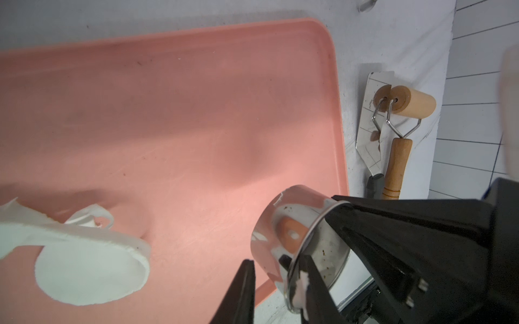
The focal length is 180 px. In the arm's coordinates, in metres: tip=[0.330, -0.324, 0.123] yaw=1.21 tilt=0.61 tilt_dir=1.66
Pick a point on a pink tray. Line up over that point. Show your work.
Pink tray: pixel (170, 127)
Spot straight below the gripper: (211, 197)
Error right in the image ~ -0.029 m
Error up in the image ~ 0.064 m
Image right, in the arm's axes = (cos(yaw), sin(yaw)) = (cos(1.21), sin(1.21)) = (0.353, 0.936)
Image up, in the arm's axes = (-sin(yaw), cos(yaw)) = (-0.936, 0.353)
Move = error right * image right + error up * image up = -0.029 * (0.353, 0.936) + 0.064 * (-0.936, 0.353) = (-0.070, -0.005) m
New position = tip + move = (0.330, -0.324) + (-0.070, -0.005) = (0.260, -0.329) m
Length of the move = sqrt((-0.070)**2 + (-0.005)**2) = 0.070 m
Lined up already (within 0.02 m)? 0.070 >= 0.02, so no
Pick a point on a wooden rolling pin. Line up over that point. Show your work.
Wooden rolling pin: pixel (413, 104)
Spot straight below the gripper: (211, 197)
Error right in the image ~ 0.281 m
Error up in the image ~ 0.087 m
Image right, in the arm's axes = (cos(yaw), sin(yaw)) = (cos(1.21), sin(1.21)) = (0.353, 0.936)
Image up, in the arm's axes = (-sin(yaw), cos(yaw)) = (-0.936, 0.353)
Move = error right * image right + error up * image up = 0.281 * (0.353, 0.936) + 0.087 * (-0.936, 0.353) = (0.018, 0.294) m
New position = tip + move = (0.330, -0.324) + (0.018, 0.294) = (0.348, -0.030) m
Length of the move = sqrt(0.018**2 + 0.294**2) = 0.295 m
Lined up already (within 0.02 m)? 0.295 >= 0.02, so no
